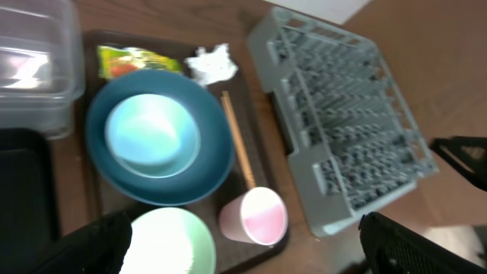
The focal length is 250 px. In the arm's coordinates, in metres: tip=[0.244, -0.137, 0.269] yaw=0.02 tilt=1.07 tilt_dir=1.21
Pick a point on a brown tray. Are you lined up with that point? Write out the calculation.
Brown tray: pixel (239, 255)
Spot straight below the gripper: (114, 254)
Error right in the image ≈ 0.178 m
Error up in the image ≈ 0.005 m
Image right, in the arm's axes = (cos(yaw), sin(yaw)) = (cos(0.02), sin(0.02)) = (1.000, 0.020)
Image up, in the arm's axes = (-sin(yaw), cos(yaw)) = (-0.020, 1.000)
Move = error right × image right + error up × image up = 0.178 × (1.000, 0.020) + 0.005 × (-0.020, 1.000) = (0.178, 0.009) m
Goal = tip + move = (0.244, -0.137) + (0.178, 0.009) = (0.422, -0.128) m
Distance to move = √(0.178² + 0.009²) = 0.178 m
Lined up (within 0.02 m)? 0.178 ≥ 0.02, so no
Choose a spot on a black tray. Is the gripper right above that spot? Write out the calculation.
Black tray: pixel (29, 227)
Spot straight below the gripper: (114, 254)
Error right in the image ≈ -0.090 m
Error up in the image ≈ 0.023 m
Image right, in the arm's axes = (cos(yaw), sin(yaw)) = (cos(0.02), sin(0.02)) = (1.000, 0.020)
Image up, in the arm's axes = (-sin(yaw), cos(yaw)) = (-0.020, 1.000)
Move = error right × image right + error up × image up = -0.090 × (1.000, 0.020) + 0.023 × (-0.020, 1.000) = (-0.090, 0.021) m
Goal = tip + move = (0.244, -0.137) + (-0.090, 0.021) = (0.154, -0.116) m
Distance to move = √((-0.090)² + 0.021²) = 0.092 m
Lined up (within 0.02 m)? 0.092 ≥ 0.02, so no
